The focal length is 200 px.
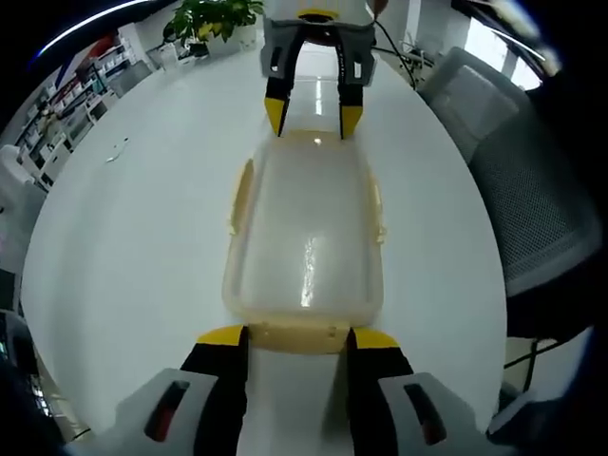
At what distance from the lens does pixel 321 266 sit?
0.144 meters

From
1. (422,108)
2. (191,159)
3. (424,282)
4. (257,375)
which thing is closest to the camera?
(257,375)

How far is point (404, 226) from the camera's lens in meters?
0.157

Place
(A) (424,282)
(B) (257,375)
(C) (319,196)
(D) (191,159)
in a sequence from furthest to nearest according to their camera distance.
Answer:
(D) (191,159) → (C) (319,196) → (A) (424,282) → (B) (257,375)

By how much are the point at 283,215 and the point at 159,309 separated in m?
0.134

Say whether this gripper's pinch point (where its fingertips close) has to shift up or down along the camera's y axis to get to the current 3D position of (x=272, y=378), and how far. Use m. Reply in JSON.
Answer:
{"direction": "down", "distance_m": 0.046}

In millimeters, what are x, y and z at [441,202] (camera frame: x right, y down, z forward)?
(144, -33, 169)

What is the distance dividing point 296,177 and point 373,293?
0.396ft

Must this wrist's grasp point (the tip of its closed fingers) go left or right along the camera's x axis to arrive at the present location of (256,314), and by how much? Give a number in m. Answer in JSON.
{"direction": "left", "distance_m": 0.028}

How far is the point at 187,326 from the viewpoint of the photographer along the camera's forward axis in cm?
12.4

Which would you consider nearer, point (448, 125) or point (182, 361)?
point (182, 361)

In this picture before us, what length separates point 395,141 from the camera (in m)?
0.208

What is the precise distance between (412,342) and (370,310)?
0.144ft

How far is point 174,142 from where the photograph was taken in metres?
0.220

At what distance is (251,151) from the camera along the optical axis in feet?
0.651

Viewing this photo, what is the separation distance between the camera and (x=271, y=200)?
17.2cm

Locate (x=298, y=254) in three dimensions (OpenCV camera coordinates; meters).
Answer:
(-0.002, 0.014, 0.148)

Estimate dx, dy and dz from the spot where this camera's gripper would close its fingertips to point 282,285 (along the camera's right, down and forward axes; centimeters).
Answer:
(-1.0, -1.5, 1.4)

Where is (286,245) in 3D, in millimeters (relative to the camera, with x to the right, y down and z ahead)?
(-11, 8, 152)

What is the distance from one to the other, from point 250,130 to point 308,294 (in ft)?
0.652

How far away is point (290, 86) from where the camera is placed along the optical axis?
0.491 feet

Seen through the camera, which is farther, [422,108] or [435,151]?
[422,108]

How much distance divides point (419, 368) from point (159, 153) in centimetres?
37.4

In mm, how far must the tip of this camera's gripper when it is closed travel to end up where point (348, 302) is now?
36

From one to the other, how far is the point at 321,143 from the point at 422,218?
12.9 cm

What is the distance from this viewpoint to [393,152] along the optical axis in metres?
0.198

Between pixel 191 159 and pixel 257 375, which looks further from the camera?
pixel 191 159
